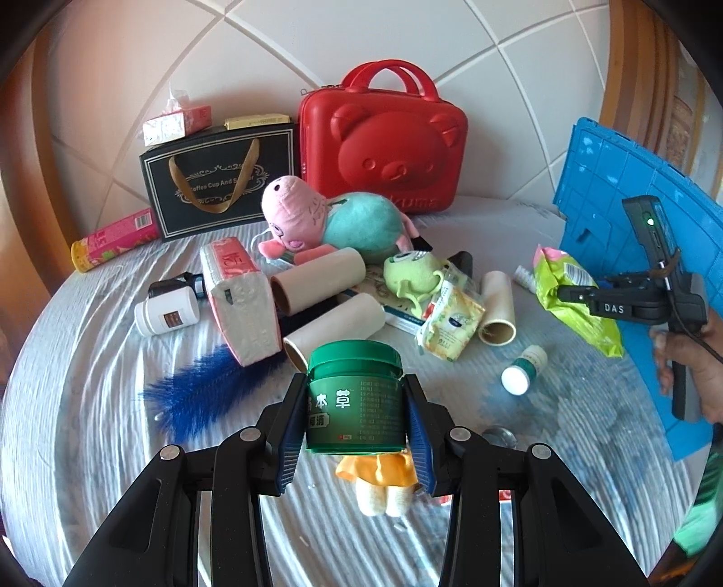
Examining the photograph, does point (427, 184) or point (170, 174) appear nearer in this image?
point (170, 174)

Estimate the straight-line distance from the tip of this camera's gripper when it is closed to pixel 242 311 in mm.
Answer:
135

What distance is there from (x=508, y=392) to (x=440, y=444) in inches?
9.75

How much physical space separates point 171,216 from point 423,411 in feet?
1.705

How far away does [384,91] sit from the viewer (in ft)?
1.202

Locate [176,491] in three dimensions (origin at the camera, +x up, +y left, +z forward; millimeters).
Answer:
(-48, 47, 50)

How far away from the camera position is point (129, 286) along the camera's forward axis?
344 millimetres

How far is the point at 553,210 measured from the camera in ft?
2.537

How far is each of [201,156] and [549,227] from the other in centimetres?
81.4

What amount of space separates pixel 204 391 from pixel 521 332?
1.278 ft

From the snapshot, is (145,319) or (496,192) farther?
(496,192)

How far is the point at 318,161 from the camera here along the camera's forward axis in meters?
0.400

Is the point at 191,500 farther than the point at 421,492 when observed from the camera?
No

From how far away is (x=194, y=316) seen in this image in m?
0.292

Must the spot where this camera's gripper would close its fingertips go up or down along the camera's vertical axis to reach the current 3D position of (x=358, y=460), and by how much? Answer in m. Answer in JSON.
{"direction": "down", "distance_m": 0.083}

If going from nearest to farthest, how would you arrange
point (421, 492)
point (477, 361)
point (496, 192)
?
point (421, 492) < point (477, 361) < point (496, 192)

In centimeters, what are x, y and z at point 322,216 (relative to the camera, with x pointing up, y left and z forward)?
(11.3, 4.2, 32.3)

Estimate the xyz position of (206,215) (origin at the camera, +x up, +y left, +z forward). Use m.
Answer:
(0.169, 0.273, 0.430)

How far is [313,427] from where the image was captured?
9.6cm

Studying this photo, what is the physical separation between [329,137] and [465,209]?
37.3cm

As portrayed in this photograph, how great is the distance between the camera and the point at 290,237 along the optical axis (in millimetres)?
325

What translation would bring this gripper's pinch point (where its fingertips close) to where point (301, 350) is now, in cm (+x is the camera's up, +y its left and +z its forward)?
(-0.3, 5.1, 11.5)

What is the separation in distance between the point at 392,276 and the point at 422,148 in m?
0.259

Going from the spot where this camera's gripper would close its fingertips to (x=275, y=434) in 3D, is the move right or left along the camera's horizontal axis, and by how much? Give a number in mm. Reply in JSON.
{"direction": "left", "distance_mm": 26}

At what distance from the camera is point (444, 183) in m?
0.472

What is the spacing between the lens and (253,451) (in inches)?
2.78

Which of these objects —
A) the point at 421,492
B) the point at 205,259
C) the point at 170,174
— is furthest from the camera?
the point at 170,174
